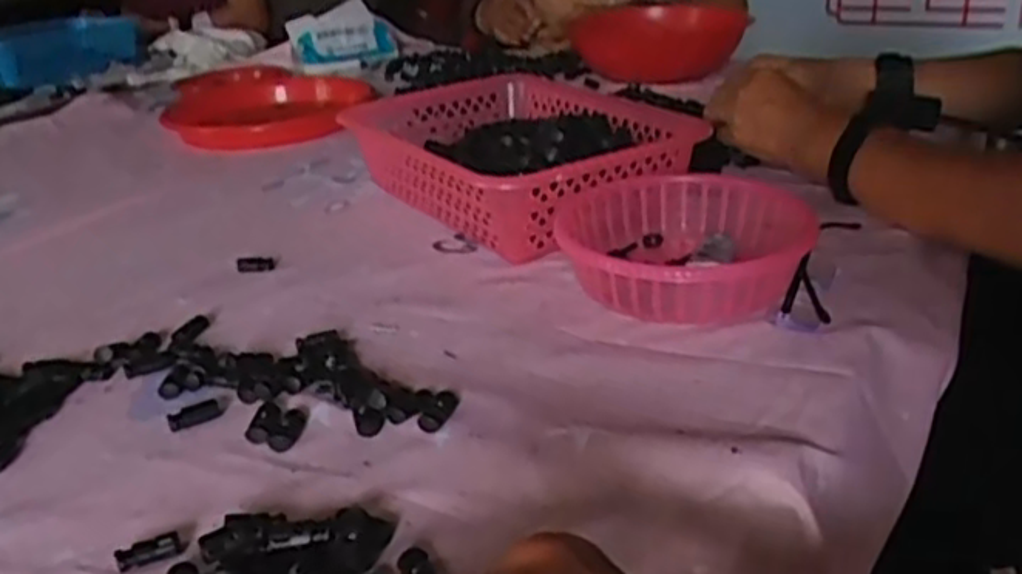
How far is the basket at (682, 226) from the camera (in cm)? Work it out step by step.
Opposite edges: (553, 234), (819, 234)
True size ≈ 18.6 cm
Apparent size = 819 - 553 = 266 px
Focal length ≈ 920 px
Distance = focal length × true size / apparent size = 920 × 18.6 / 266 = 64.3 cm
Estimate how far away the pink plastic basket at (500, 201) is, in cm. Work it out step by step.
Opposite edges: (338, 117), (709, 134)
True size ≈ 32.4 cm
Apparent size = √((709 - 338)² + (134 - 117)²) = 371 px
Distance = focal length × true size / apparent size = 920 × 32.4 / 371 = 80.3 cm
